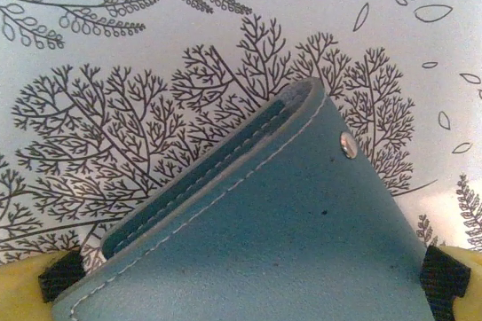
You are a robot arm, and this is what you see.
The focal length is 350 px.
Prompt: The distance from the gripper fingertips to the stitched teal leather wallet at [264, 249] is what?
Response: approximately 1.4 cm

